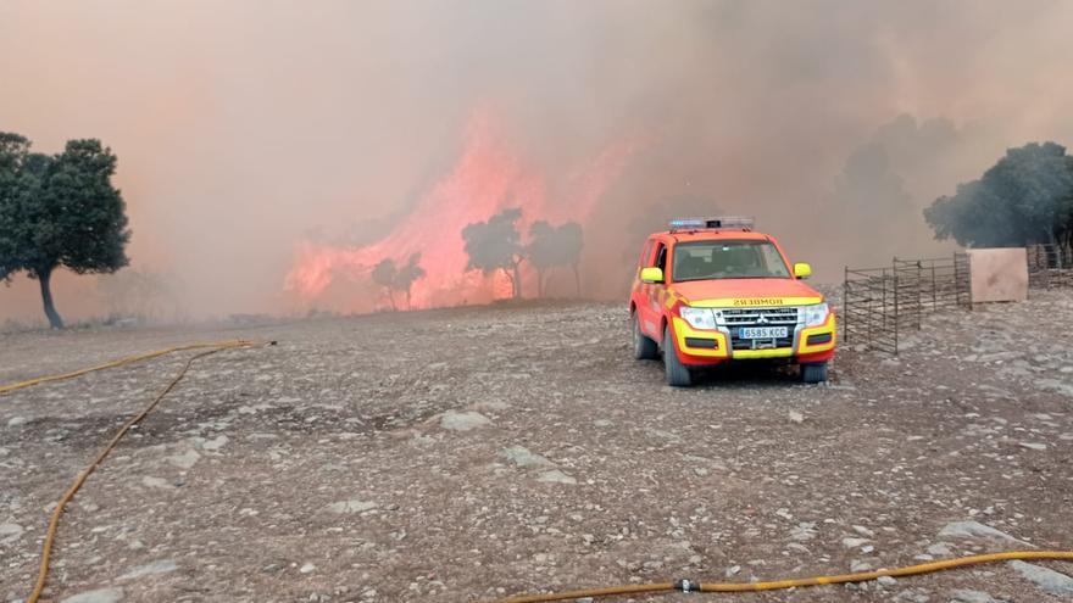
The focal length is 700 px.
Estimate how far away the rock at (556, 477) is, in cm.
621.1
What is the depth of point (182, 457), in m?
7.20
